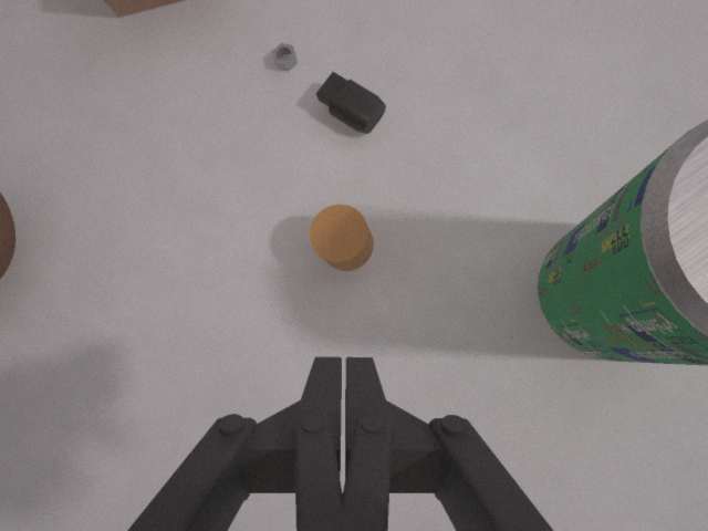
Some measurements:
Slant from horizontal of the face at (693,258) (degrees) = 0
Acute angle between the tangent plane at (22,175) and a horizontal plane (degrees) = 0
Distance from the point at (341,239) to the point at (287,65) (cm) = 11.8
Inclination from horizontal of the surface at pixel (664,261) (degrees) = 45
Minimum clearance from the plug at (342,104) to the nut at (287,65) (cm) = 2.9
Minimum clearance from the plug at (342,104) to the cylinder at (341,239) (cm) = 4.7
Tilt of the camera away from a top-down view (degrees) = 14
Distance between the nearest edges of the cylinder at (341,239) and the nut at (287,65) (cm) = 9.8
